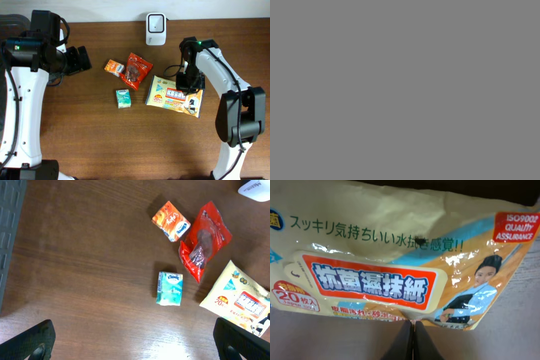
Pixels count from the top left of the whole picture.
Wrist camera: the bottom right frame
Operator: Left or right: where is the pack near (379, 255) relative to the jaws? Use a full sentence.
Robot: Relative to the end effector, the pack near (379, 255) falls on the left.
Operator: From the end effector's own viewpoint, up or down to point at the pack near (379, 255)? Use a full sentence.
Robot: For the fingers to point right at the pack near (379, 255), the wrist-cam view says move up.
